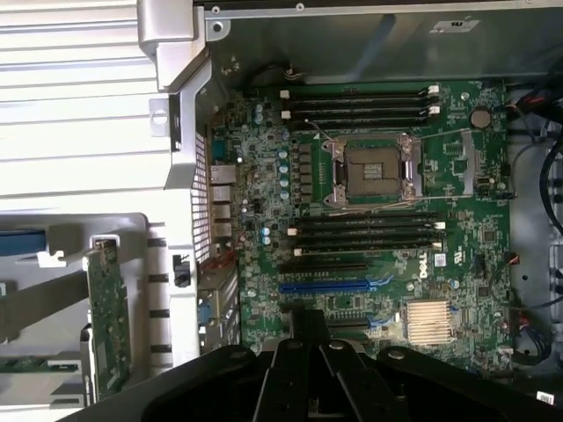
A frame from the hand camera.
How distant is the gpu at x=107, y=324 from the motherboard at x=377, y=220?
Approximately 11.0 in

What's the distance from my viewpoint to the spot at x=85, y=293?
Approximately 14.5 in

How far does the motherboard at x=377, y=220 lie from the point of view of this shot?
Approximately 13.9 in

Report the depth value at the gpu at x=107, y=324.
Approximately 12.5 in

Please tell me the depth of the spot at x=217, y=74 as seen from the camera.
Approximately 9.3 in

What's the depth of the spot at x=260, y=316 in this frame?
Approximately 14.1 in

